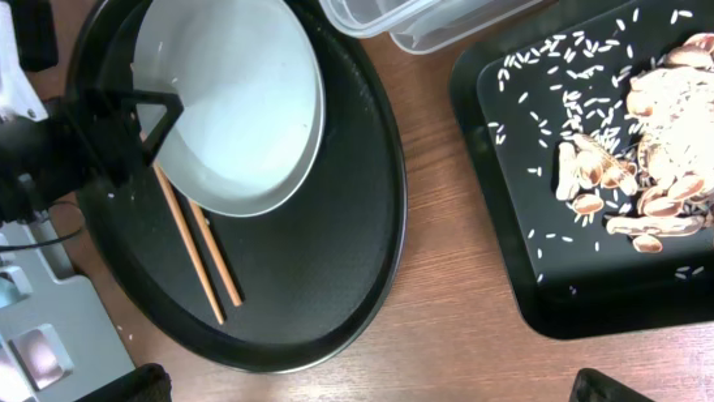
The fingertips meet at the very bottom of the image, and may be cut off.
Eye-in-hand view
Query: Which one is less far from the gripper tips: the white plate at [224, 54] or the round tray at [312, 253]?
Result: The round tray.
Query: Can you tell me the distance from the gripper's fingers to the black rectangular tray at [596, 289]? (in centimetres)
Result: 24.3 cm.
